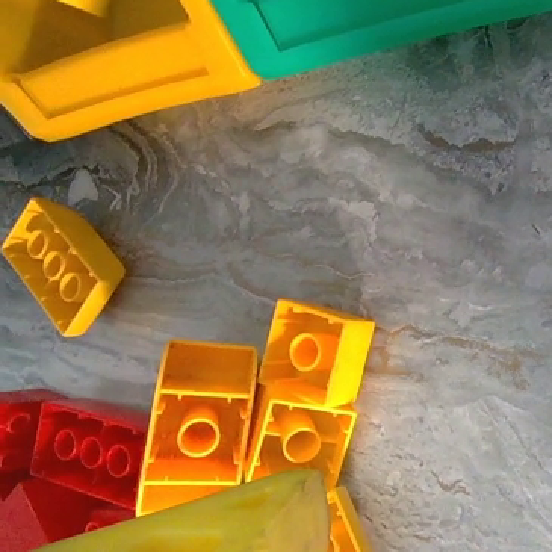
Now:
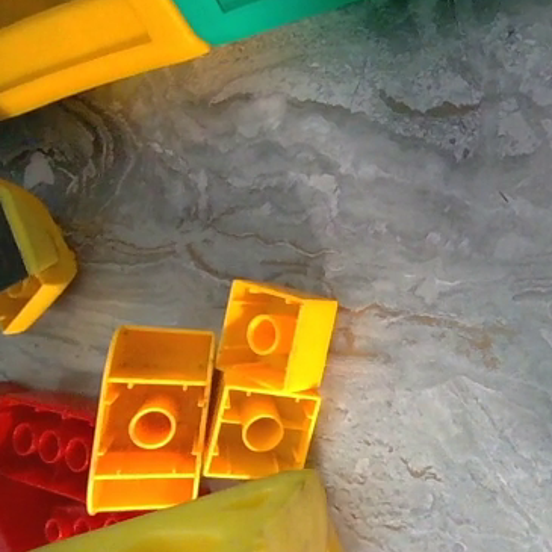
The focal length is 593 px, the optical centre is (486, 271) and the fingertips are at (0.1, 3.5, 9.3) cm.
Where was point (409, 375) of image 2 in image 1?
[441, 394]
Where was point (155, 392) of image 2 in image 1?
[201, 403]
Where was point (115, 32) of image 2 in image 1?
[173, 65]
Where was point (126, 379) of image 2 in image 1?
[175, 391]
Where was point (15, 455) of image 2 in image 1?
[57, 460]
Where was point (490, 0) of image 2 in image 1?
[526, 46]
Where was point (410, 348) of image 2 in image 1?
[443, 368]
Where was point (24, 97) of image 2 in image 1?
[82, 120]
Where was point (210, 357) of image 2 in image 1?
[253, 372]
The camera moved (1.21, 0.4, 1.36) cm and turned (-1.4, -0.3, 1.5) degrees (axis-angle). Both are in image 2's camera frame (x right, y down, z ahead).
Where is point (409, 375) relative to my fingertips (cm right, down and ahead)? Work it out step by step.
Same point in image 1: (441, 394)
Lens distortion: small
Without the rotation = (441, 394) rotated by (1.4, 0.3, -1.5) degrees = (447, 380)
Disparity in x = 447 - 409 = 38 px
Pixels from centre = 447 - 486 = -39 px
Depth = (focal length × move right - pixels from centre × move ahead) / disparity = (593 × 1.21 - (-39) × 1.36) / 38 = (717.53 - (-53.04)) / 38 = 770.57 / 38 = 20.3 cm
Right of the camera = (x - centre x) × depth / focal length = (409 - 486) × 20.3 / 593 = -2.6 cm
Down from the camera = (y - centre y) × depth / focal length = (375 - 271) × 20.3 / 593 = 3.6 cm
Offset = (right, down, depth) - fingertips = (-2.6, 3.6, 20.3) - (0.1, 3.5, 9.3) = (-2.7, 0.1, 11.0) cm
Between the fingers? no
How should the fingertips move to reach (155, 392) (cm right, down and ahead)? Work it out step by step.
Same point in image 1: (201, 403)
Lens distortion: small
Without the rotation = (201, 403) rotated by (1.4, 0.3, -1.5) degrees = (210, 395)
Disparity in x = 210 - 155 = 55 px
Pixels from centre = 210 - 486 = -276 px
Depth = (focal length × move right - pixels from centre × move ahead) / disparity = (593 × 1.21 - (-276) × 1.36) / 55 = (717.53 - (-375.36)) / 55 = 1092.89 / 55 = 19.9 cm
Right of the camera ≈ -11.3 cm
Down from the camera ≈ 4.1 cm
Offset = (right, down, depth) - fingertips = (-11.3, 4.1, 19.9) - (0.1, 3.5, 9.3) = (-11.4, 0.6, 10.6) cm
Between the fingers? no
